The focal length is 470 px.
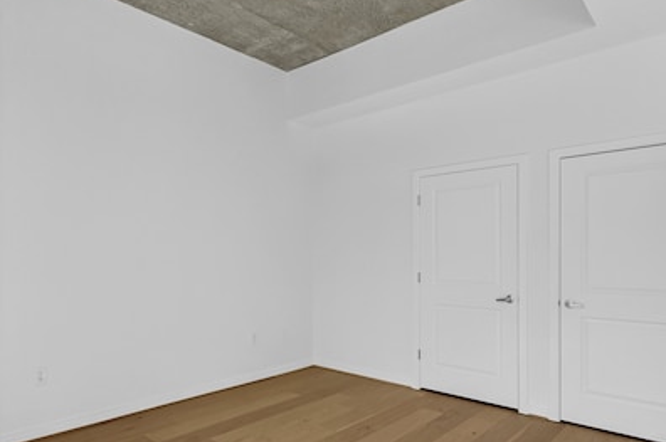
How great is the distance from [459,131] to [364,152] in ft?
3.38

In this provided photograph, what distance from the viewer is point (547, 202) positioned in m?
3.95

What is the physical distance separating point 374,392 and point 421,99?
271 centimetres

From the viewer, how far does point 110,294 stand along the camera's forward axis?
3.40 metres

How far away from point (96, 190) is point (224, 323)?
1.71m

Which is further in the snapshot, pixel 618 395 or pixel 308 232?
pixel 308 232

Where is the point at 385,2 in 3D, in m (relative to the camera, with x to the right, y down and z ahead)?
(0.37, -1.67, 3.83)

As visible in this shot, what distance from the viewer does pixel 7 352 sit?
2797mm

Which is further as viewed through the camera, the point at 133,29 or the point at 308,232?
the point at 308,232

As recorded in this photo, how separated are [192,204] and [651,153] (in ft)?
11.3

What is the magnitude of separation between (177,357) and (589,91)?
381cm

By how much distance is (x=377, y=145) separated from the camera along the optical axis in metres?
4.97

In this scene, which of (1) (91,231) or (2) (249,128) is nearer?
(1) (91,231)

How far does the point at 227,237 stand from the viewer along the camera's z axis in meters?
4.41

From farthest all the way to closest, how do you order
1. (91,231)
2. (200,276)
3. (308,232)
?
(308,232), (200,276), (91,231)

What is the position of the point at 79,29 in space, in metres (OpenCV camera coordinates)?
(-1.88, -1.41, 3.35)

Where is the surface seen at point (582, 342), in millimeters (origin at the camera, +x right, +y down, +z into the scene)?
(1824, 919, 3748)

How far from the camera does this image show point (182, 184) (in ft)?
13.1

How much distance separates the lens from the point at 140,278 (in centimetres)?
362

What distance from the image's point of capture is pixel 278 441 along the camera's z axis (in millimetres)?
3109

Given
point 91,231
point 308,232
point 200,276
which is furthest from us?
point 308,232

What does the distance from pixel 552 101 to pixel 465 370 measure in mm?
2307

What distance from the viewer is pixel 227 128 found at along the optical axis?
14.7 feet
